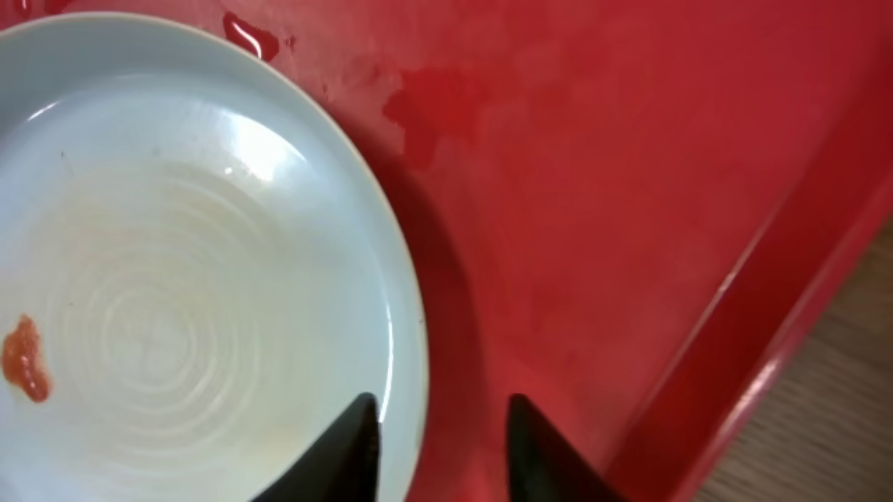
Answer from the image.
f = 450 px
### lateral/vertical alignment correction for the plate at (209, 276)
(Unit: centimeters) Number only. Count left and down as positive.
6.7, -1.0

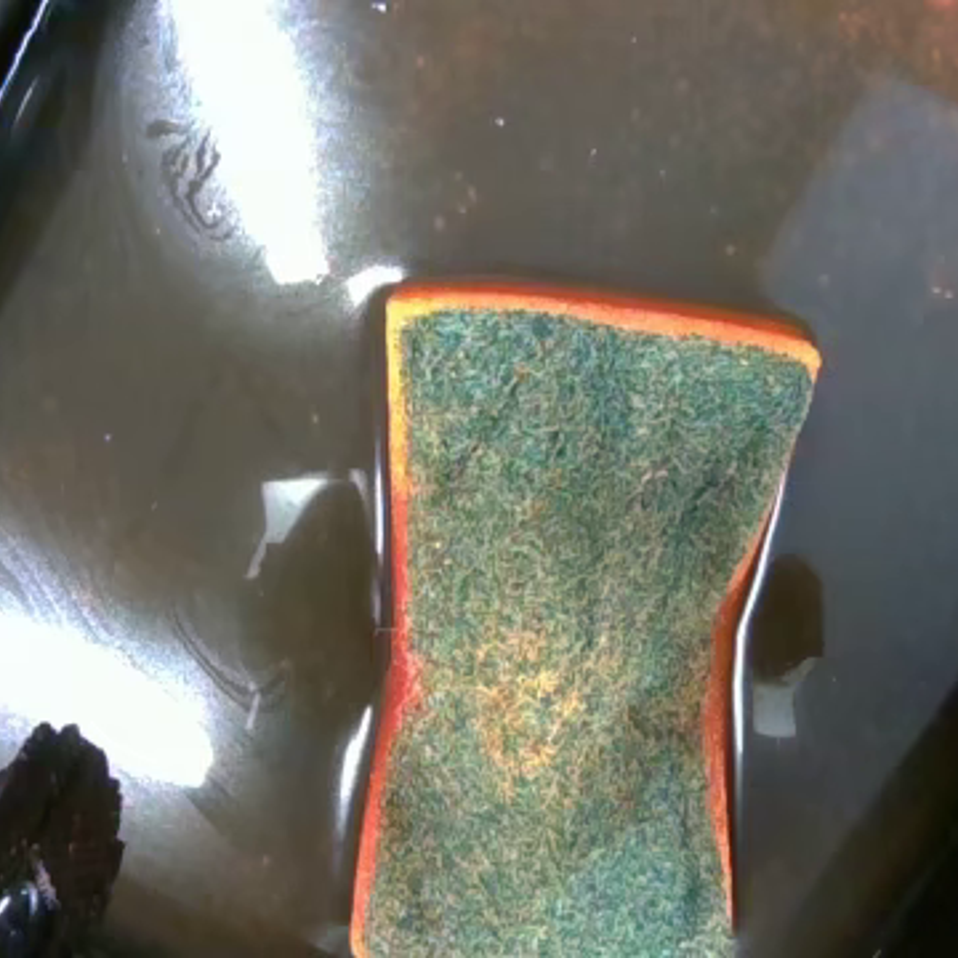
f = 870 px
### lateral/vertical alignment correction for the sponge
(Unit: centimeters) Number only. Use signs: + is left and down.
-0.8, -3.0

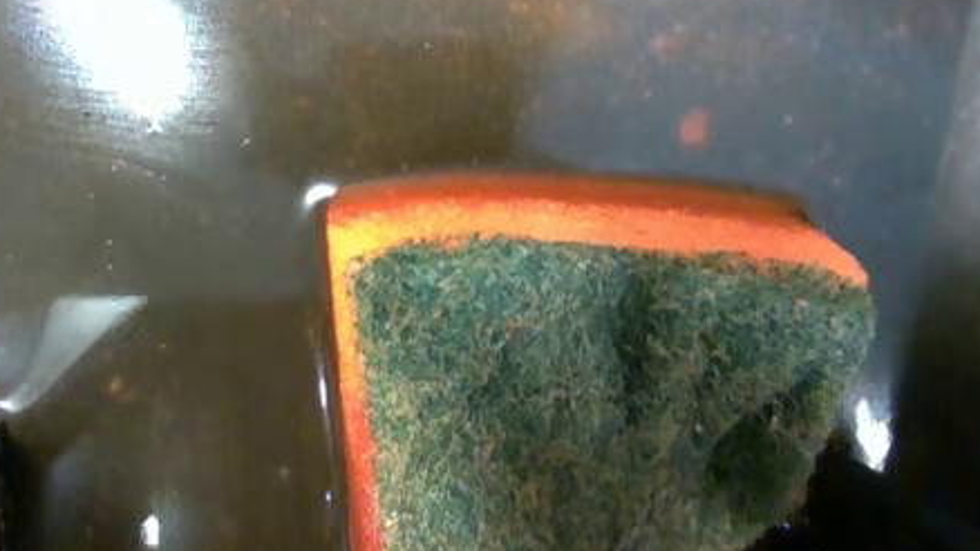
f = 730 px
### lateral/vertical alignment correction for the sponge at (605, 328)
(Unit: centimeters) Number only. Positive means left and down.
-2.2, -2.9

